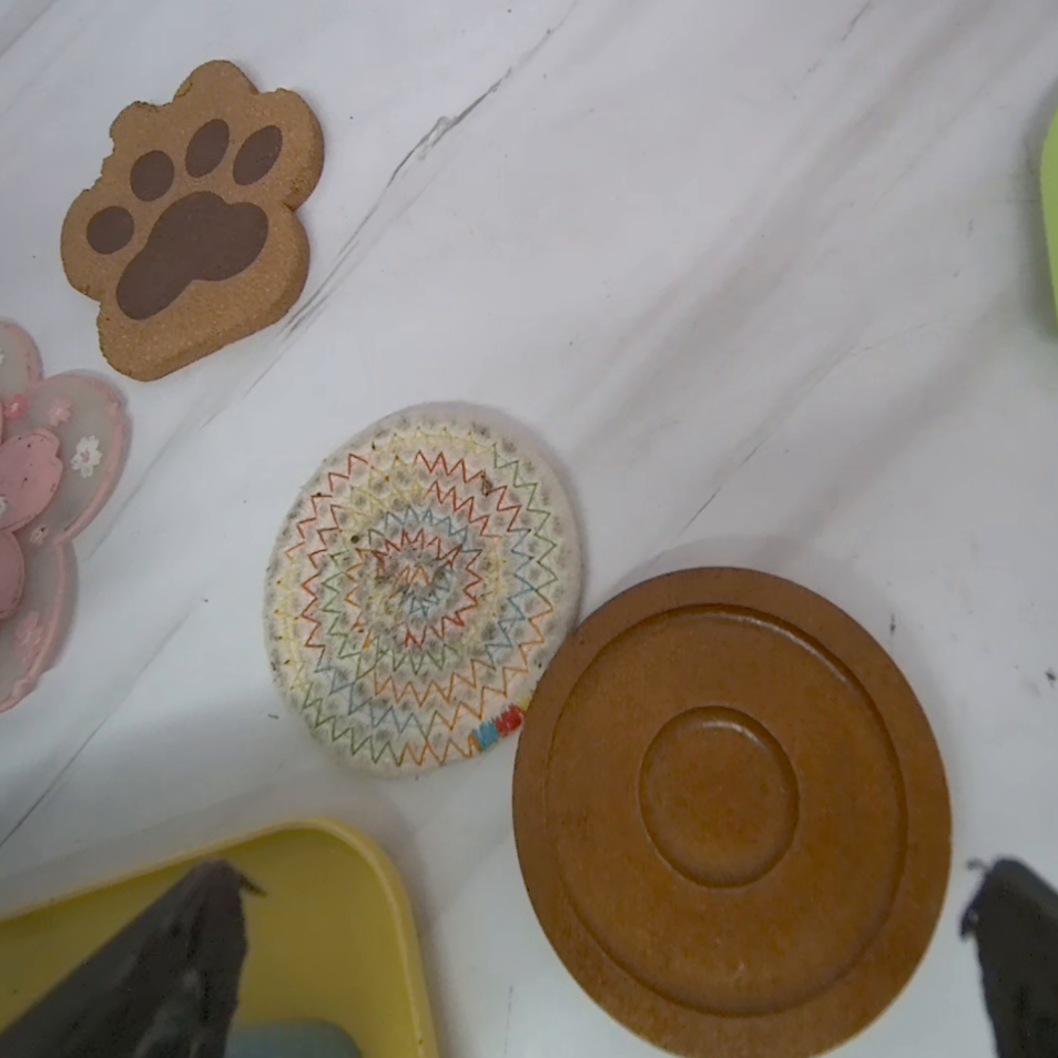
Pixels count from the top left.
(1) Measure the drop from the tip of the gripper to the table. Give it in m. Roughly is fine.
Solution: 0.11 m
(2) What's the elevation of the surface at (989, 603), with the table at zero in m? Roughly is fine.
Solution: 0.00 m
